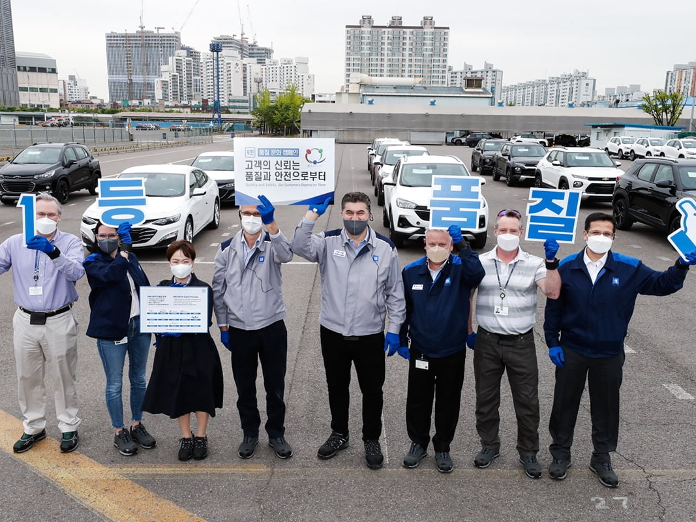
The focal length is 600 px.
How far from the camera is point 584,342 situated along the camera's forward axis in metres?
4.19

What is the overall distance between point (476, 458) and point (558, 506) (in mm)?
680

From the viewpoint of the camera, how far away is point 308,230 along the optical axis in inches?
173

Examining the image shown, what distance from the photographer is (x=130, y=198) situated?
15.4 feet

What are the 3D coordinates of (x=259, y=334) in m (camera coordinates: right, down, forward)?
(-0.66, 0.55, 4.50)

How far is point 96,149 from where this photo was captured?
45.2 m

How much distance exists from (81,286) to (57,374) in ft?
18.3

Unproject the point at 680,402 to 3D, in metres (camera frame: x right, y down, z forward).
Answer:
(3.09, 1.31, 5.58)

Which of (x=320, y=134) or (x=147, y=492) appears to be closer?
(x=147, y=492)

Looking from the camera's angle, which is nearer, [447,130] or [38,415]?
[38,415]

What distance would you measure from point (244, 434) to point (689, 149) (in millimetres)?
38906

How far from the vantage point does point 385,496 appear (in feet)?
13.4

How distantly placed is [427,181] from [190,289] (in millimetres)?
9837

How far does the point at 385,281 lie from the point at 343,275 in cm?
31

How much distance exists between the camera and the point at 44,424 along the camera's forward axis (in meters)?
4.79

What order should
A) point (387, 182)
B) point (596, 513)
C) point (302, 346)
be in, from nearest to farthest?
1. point (596, 513)
2. point (302, 346)
3. point (387, 182)

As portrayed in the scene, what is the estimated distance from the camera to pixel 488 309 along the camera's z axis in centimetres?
433

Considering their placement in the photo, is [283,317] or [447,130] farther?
[447,130]

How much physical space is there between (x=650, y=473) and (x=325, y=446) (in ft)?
7.84

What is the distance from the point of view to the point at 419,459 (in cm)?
451

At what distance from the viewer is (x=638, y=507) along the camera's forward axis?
396cm

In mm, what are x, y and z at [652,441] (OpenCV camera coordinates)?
(2448, 1449, 4837)

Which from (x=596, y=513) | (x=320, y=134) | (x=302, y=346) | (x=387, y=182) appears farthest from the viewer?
(x=320, y=134)
